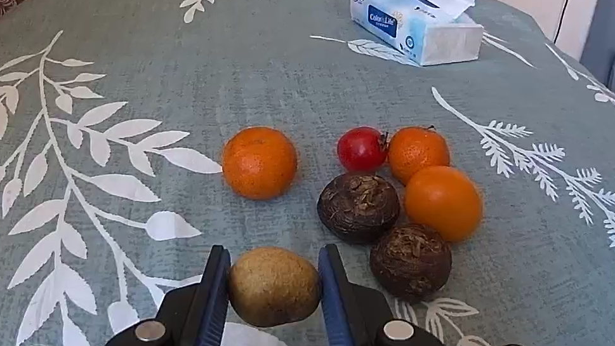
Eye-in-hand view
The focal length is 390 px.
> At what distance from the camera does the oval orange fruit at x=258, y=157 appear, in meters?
Maybe 0.194 meters.
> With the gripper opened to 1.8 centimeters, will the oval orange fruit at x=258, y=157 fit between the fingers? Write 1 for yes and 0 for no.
0
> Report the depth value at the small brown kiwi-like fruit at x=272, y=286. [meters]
The depth is 0.103 meters.
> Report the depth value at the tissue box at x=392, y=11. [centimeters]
About 35.2 centimeters from the camera.
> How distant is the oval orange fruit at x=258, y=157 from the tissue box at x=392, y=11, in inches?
approx 9.7 inches
